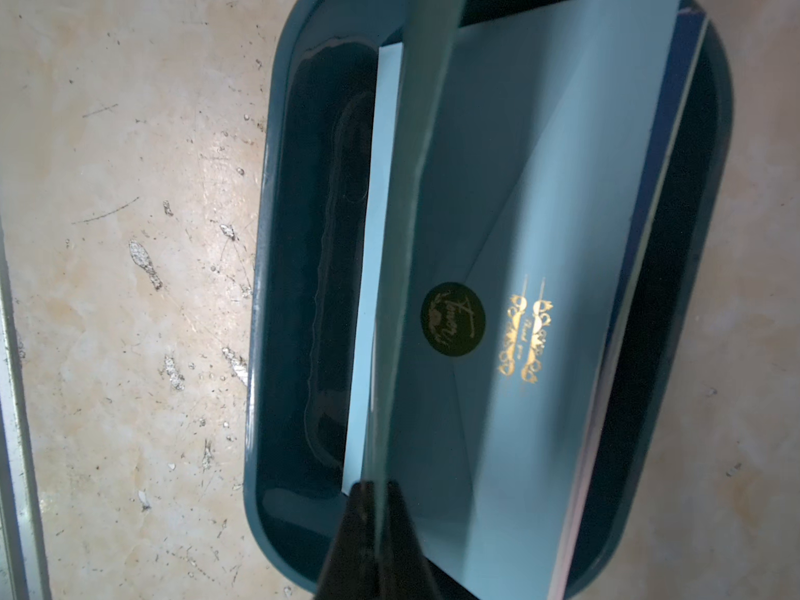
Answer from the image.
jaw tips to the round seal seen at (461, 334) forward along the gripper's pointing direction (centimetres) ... 5.8
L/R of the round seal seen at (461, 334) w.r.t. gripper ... right
